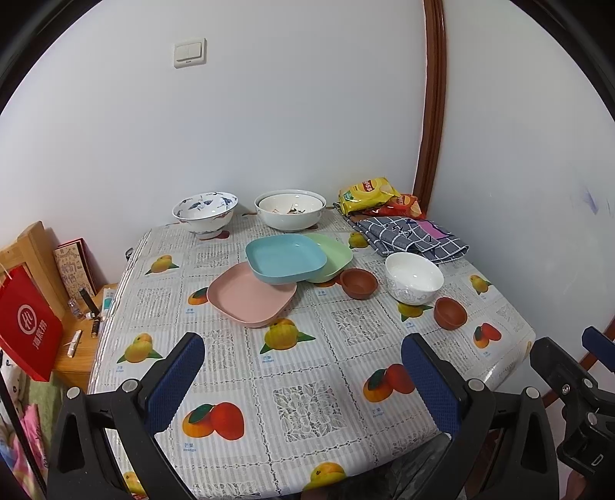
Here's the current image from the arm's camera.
**Question:** Is point x=452, y=225 or is point x=280, y=390 the farther one from the camera?
**Answer:** Point x=452, y=225

**Question:** Is point x=197, y=349 or is point x=280, y=266 the farther one from the camera?
**Answer:** Point x=280, y=266

**Question:** Is point x=297, y=335 or is point x=295, y=129 the farther one from the camera?
**Answer:** Point x=295, y=129

**Question:** For the log: distance between point x=280, y=390 and point x=280, y=266 in millimetres? No need to be exact.
**Answer:** 230 millimetres

**Question:** What depth does the camera see point x=302, y=389 at in millimetres? No need to be exact.
**Answer:** 287 millimetres

**Question:** Based on this photo, what's the distance between point x=302, y=389 and point x=295, y=129 in millimetres? No need to be exact.
**Answer:** 656 millimetres

